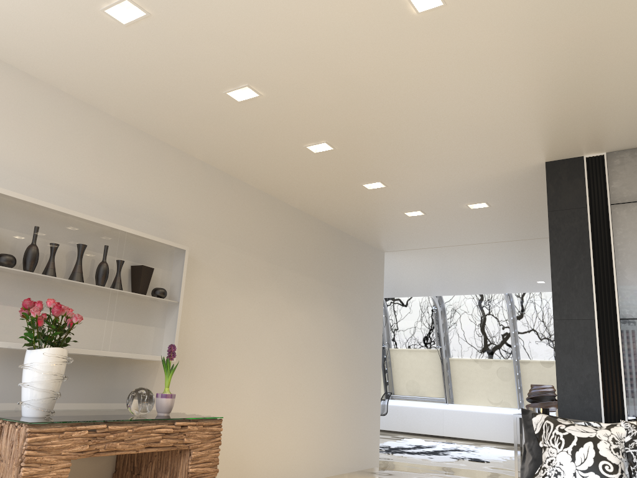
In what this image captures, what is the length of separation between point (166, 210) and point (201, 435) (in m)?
1.87

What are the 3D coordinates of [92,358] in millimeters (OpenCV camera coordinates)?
(-1591, 838, 3881)

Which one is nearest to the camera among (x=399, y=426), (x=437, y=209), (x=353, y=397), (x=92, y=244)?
(x=92, y=244)

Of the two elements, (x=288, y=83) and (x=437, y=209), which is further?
(x=437, y=209)

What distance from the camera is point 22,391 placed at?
3002mm

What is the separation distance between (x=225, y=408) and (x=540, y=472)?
8.93 feet

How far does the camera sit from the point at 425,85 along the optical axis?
11.6 ft

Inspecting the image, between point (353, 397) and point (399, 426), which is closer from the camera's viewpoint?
point (353, 397)

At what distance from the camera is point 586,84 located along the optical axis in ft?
11.2

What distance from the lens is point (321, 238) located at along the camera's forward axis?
6.59 metres

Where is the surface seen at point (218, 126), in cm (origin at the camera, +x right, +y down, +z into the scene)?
(-78, -87, 429)

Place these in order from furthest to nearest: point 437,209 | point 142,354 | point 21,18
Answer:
point 437,209, point 142,354, point 21,18

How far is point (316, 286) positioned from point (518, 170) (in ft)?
8.66

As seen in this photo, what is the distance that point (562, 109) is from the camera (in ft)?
12.3

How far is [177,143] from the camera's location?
4.65 meters

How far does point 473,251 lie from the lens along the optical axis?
25.2 feet

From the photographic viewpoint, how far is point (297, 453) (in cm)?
580

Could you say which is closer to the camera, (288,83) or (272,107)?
(288,83)

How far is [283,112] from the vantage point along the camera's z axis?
400 centimetres

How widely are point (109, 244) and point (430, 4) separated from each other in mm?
2624

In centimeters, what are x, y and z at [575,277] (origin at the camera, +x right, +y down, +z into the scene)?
(198, 30, 425)

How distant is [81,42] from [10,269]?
1416mm

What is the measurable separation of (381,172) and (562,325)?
198 cm
